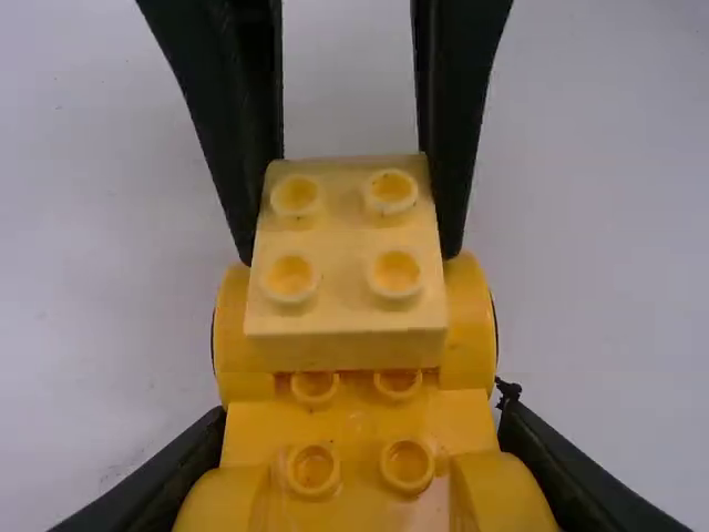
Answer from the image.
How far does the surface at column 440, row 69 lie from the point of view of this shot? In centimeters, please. 6.6 centimeters.
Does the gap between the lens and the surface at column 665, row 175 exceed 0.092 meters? Yes.
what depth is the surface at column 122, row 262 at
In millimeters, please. 133 millimeters.
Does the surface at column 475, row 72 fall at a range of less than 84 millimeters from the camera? Yes.
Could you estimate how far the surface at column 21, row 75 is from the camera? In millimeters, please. 201 millimeters.
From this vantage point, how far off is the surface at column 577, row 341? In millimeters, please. 115 millimeters.
